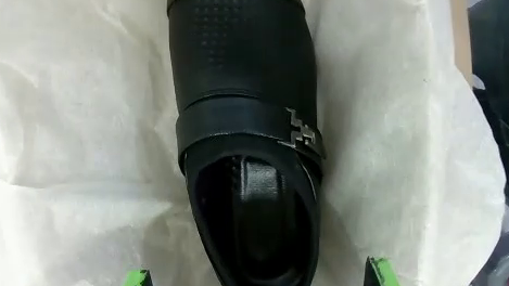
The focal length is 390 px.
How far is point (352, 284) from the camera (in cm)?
22.7
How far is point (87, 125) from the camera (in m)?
0.22
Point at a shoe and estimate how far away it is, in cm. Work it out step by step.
Location: (240, 37)
Opposite edges: (178, 118), (315, 106)
Apparent size = sqrt((315 - 178)^2 + (118 - 106)^2) = 138 px
True size: about 7.9 cm
Depth = focal length * true size / apparent size = 390 * 7.9 / 138 = 22.3 cm
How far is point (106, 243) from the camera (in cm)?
23.2
